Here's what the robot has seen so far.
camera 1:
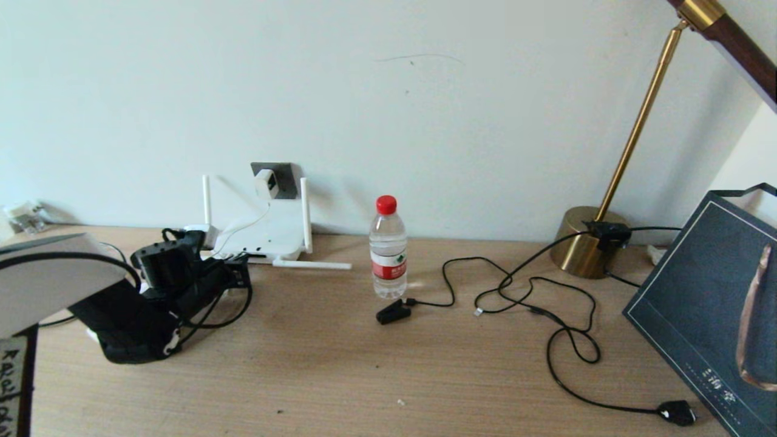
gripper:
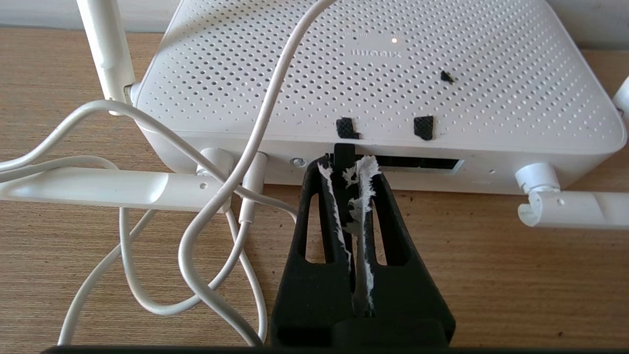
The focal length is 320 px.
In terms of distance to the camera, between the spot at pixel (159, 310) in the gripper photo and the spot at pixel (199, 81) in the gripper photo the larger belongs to the spot at pixel (199, 81) in the gripper photo.
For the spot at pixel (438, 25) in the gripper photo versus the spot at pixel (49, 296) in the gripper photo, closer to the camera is the spot at pixel (49, 296) in the gripper photo.
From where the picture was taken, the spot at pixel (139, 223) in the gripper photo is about 13.1 centimetres away.
